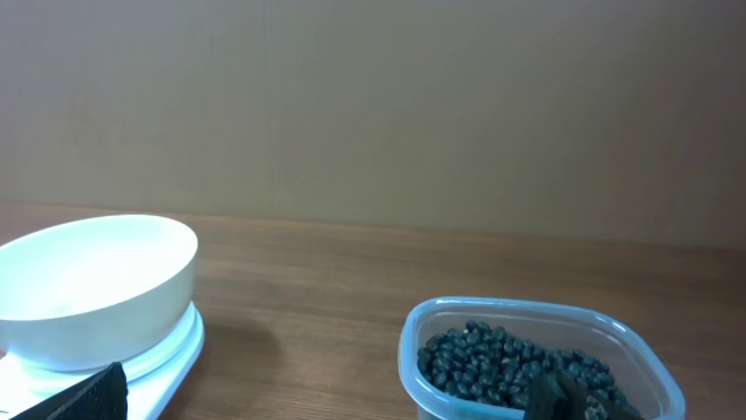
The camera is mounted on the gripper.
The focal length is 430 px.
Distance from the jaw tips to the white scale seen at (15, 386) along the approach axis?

168 mm

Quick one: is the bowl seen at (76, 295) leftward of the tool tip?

yep

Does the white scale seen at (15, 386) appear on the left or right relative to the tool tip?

left

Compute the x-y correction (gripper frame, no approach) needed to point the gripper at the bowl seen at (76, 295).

237 mm to the left, 140 mm down

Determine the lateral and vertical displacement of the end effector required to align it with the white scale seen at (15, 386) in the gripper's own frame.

241 mm to the left, 163 mm down

